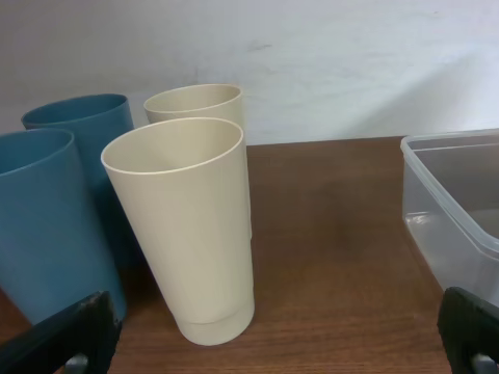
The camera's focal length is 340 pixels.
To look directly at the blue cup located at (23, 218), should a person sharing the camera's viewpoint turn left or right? left
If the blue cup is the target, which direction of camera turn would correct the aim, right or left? left
